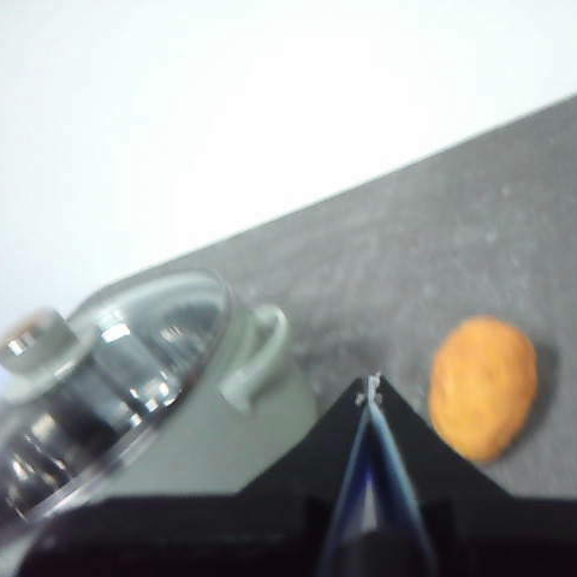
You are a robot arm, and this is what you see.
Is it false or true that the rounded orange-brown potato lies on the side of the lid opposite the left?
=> true
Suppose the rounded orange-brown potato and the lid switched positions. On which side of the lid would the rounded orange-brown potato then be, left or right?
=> left
